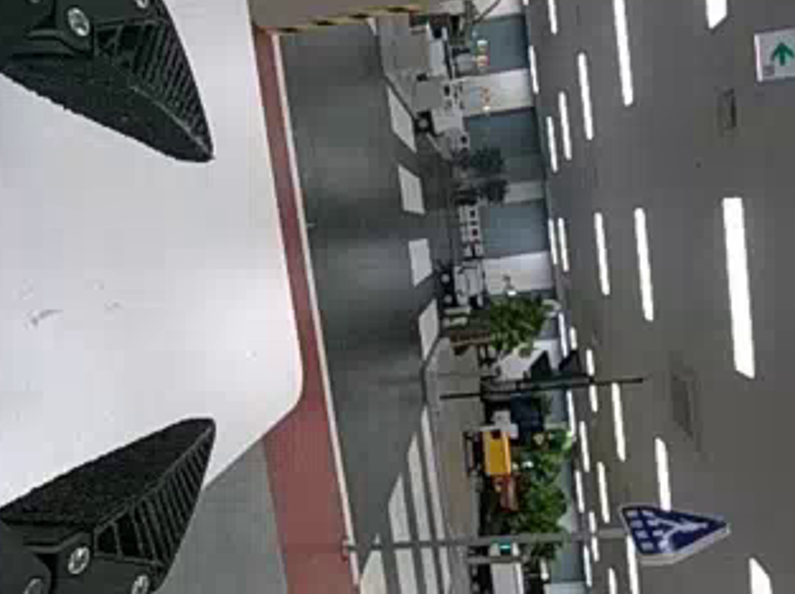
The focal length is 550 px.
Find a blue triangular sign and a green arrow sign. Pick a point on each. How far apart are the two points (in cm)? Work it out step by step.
Blue triangular sign: at (674, 534), depth ≈ 271.2 cm
Green arrow sign: at (781, 54), depth ≈ 268.3 cm
Difference in the image plane ≈ 242.5 cm
Depth difference = 271.2 - 268.3 = 2.9 cm
Distance = sqrt(difference in the image plane^2 + depth difference^2) = sqrt(242.5^2 + 2.9^2) = 242.5 cm
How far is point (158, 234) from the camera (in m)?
0.372
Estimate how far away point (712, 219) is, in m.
4.241
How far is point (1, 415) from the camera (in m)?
0.241
